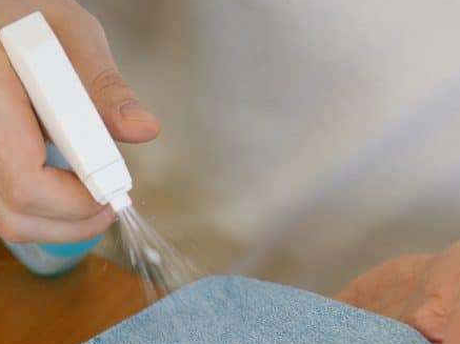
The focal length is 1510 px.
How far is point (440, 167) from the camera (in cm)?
104.1
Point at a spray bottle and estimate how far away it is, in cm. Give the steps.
Position in the image: (63, 134)
Opposite edges: (37, 11), (87, 251)
Apparent size = sqrt((87 - 37)^2 + (251 - 11)^2) = 245 px
Real size ≈ 12.6 cm
Distance = focal length * real size / apparent size = 1510 * 12.6 / 245 = 77.7 cm
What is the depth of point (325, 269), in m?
1.136
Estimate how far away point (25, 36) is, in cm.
78.2
